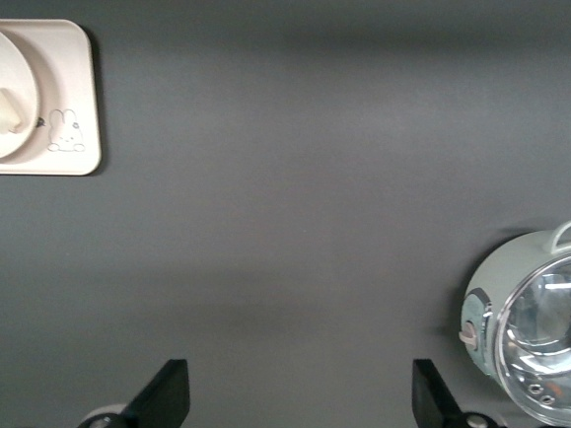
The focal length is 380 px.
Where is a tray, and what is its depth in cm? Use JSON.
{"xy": [76, 89], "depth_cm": 56.6}
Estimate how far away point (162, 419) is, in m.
0.128
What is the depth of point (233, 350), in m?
0.642
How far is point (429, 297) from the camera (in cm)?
60.8
